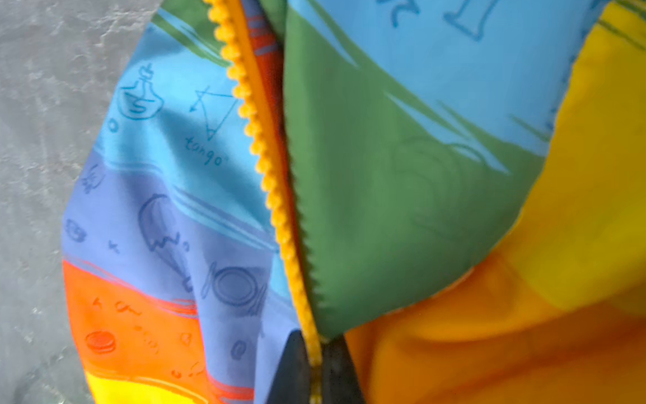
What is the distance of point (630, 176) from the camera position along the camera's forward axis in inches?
3.43

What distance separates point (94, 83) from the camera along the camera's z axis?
213 mm

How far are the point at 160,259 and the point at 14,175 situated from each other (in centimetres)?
22.4

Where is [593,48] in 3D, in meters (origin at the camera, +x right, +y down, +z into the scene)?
(0.060, -0.032, 0.081)

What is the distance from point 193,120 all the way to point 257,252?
5.2cm

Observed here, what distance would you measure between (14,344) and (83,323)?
26.5cm

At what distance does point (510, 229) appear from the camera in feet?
0.328

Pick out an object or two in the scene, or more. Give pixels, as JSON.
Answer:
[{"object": "zipper band", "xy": [234, 56]}]

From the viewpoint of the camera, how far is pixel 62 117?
9.38 inches

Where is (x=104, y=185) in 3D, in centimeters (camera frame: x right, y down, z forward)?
(-8.9, -0.7, 15.3)

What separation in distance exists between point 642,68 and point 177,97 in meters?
0.135

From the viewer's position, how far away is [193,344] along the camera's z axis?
17.7 cm

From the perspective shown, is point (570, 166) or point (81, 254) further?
point (81, 254)

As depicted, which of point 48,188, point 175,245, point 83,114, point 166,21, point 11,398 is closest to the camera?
point 166,21

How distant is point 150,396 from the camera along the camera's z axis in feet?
0.660

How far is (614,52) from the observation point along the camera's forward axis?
0.080 m

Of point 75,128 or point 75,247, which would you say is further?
point 75,128

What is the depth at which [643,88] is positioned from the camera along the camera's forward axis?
3.21 inches
